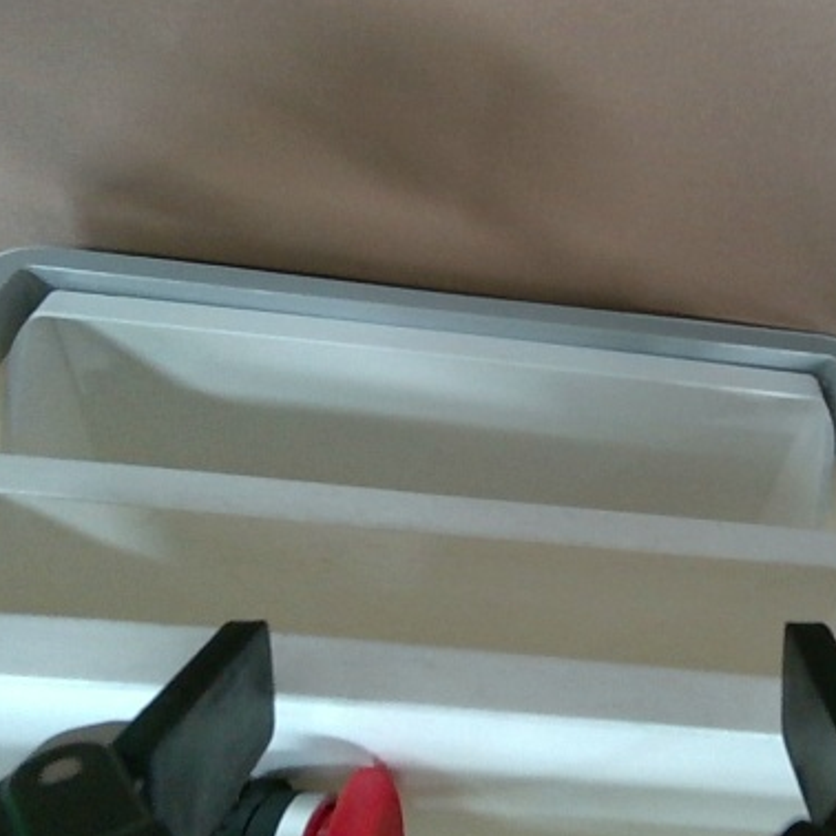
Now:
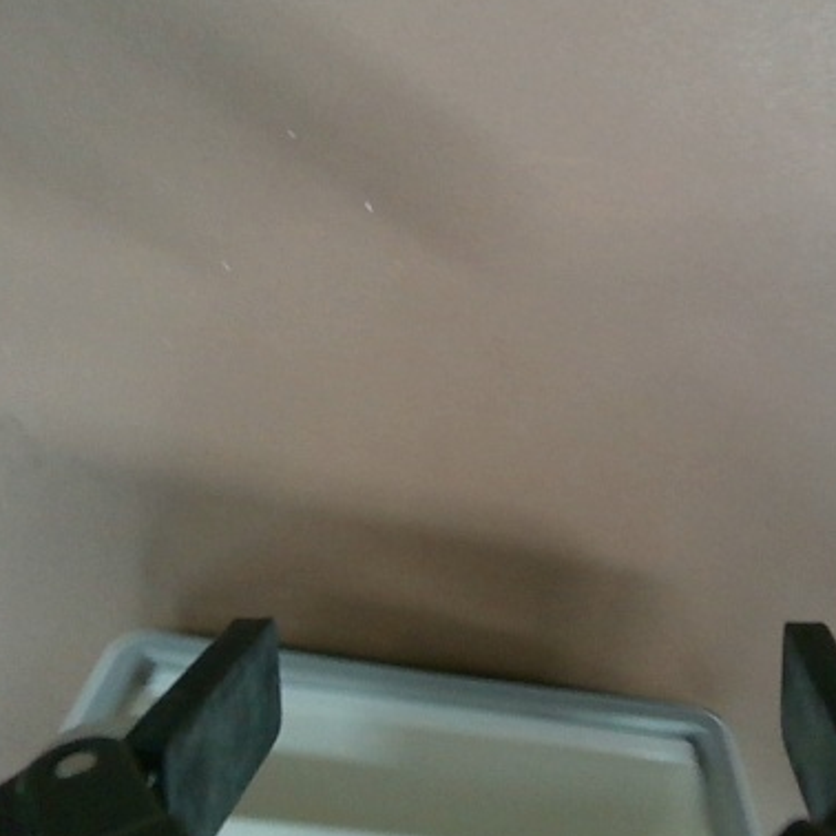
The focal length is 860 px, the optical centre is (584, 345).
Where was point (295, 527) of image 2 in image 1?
[194, 58]
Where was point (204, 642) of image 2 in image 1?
[116, 257]
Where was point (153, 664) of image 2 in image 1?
[42, 282]
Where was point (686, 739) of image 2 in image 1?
[810, 373]
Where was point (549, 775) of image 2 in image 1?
[614, 425]
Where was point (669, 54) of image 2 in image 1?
out of view
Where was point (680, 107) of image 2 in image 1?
out of view
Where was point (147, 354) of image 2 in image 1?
out of view
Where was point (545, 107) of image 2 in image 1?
out of view
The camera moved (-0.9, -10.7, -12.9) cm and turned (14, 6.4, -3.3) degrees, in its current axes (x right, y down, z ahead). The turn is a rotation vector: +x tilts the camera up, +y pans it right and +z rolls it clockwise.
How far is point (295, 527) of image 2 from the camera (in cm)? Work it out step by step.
Match in image 1: (194, 58)
Lens distortion: small
With the camera's turn undone = (194, 58) rotated by (-14, -6.4, 3.3) degrees = (108, 244)
Disparity in y = 244 − 527 = -283 px
Pixels from centre = 244 − 345 = -101 px
Depth = (focal length × move down − pixels from centre × move ahead) ÷ disparity = (860 × (-10.7) − (-101) × (-12.9)) ÷ (-283) = (-9202 − 1302.9) ÷ (-283) = -10504.9 ÷ (-283) = 37.1 cm
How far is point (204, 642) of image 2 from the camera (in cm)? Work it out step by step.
Match in image 1: (116, 257)
Lens distortion: small
With the camera's turn undone = (116, 257) rotated by (-14, -6.4, 3.3) degrees = (-18, 438)
Disparity in x = -18 − 204 = -222 px
Pixels from centre = -18 − 584 = -602 px
Depth = (focal length × move right − pixels from centre × move ahead) ÷ disparity = (860 × (-0.9) − (-602) × (-12.9)) ÷ (-222) = (-774 − 7765.8) ÷ (-222) = -8539.8 ÷ (-222) = 38.5 cm
